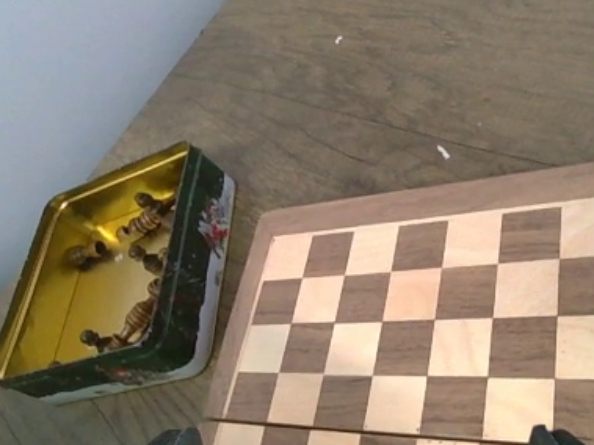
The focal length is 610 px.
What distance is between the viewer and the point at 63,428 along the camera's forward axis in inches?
18.61

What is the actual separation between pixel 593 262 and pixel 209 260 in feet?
0.875

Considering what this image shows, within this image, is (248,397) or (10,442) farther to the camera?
(10,442)

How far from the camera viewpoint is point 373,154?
0.431 m

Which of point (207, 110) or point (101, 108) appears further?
point (101, 108)

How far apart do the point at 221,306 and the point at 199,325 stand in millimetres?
25

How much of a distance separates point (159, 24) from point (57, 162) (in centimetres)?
19.6

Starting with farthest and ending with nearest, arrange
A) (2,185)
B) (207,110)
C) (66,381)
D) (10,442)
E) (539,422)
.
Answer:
(2,185) > (207,110) > (10,442) > (66,381) > (539,422)

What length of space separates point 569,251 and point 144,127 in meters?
0.475

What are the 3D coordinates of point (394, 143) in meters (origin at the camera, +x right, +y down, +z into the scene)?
(0.068, -0.055, 0.425)

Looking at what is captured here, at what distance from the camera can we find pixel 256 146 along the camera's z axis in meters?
0.516

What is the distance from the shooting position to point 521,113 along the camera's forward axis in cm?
37.3

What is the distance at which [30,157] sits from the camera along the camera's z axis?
27.08 inches

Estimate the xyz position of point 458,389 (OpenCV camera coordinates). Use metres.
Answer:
(0.076, 0.078, 0.278)

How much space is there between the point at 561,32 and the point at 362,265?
0.205 metres

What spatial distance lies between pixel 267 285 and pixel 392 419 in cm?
12.9

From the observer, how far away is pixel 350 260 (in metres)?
0.359

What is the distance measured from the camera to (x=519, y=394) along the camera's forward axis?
0.261 meters

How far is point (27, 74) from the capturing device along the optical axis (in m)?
0.662

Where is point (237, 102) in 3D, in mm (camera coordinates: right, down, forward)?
(-53, -109, 568)

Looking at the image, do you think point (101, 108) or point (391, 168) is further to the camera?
point (101, 108)

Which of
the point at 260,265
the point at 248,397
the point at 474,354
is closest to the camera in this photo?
the point at 474,354

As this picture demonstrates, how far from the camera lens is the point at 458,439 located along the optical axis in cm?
26.6
